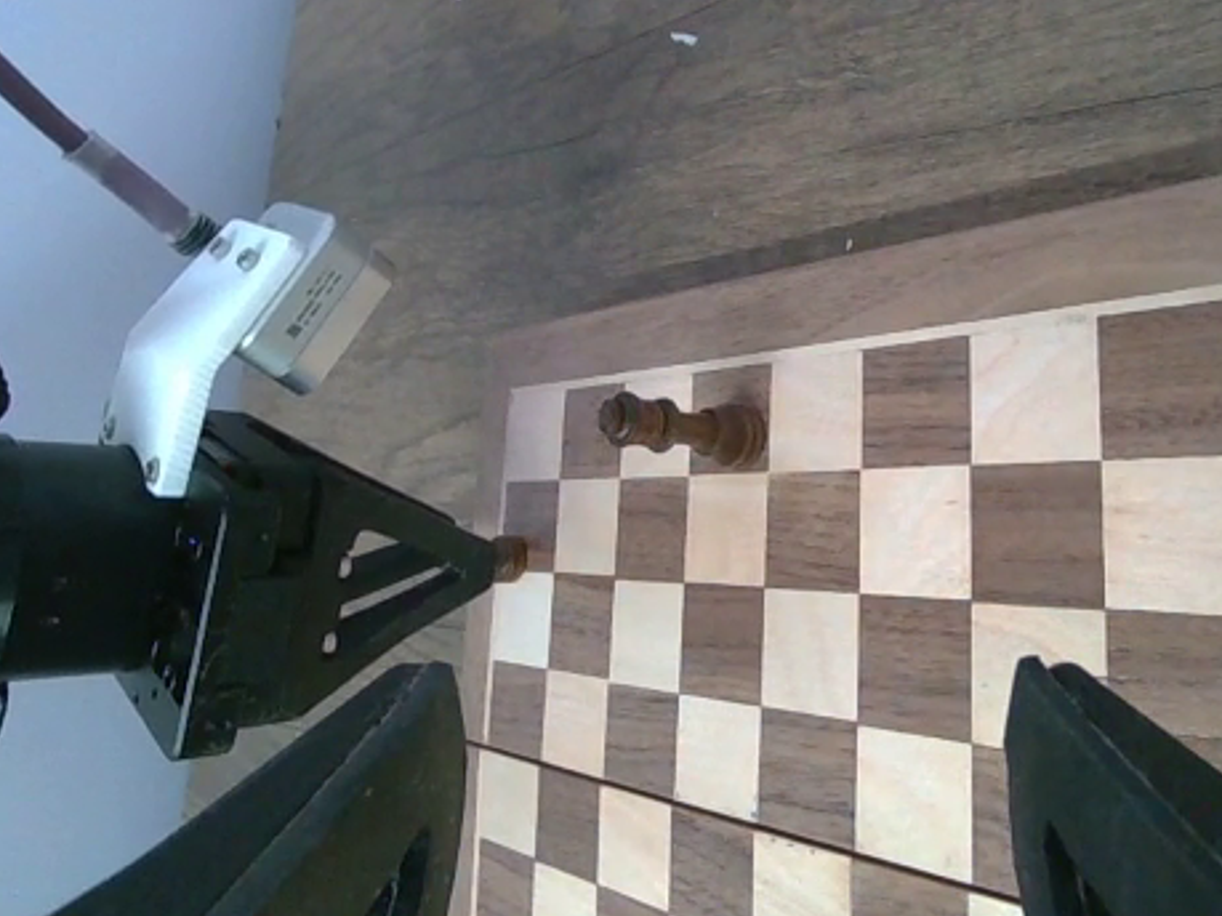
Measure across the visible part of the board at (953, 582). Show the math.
Physical span ~ 14.5 cm
Edge pixels: (918, 242), (986, 896)
Apparent span = sqrt((986 - 918)**2 + (896 - 242)**2) = 658 px
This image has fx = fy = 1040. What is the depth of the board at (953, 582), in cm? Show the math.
Depth = focal length * physical span / apparent span = 1040 * 14.5 / 658 = 22.9 cm
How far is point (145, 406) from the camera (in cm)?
25.6
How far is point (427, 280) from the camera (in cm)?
47.8
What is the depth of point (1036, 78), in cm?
26.4
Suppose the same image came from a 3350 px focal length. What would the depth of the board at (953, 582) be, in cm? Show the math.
Depth = focal length * physical span / apparent span = 3350 * 14.5 / 658 = 73.8 cm
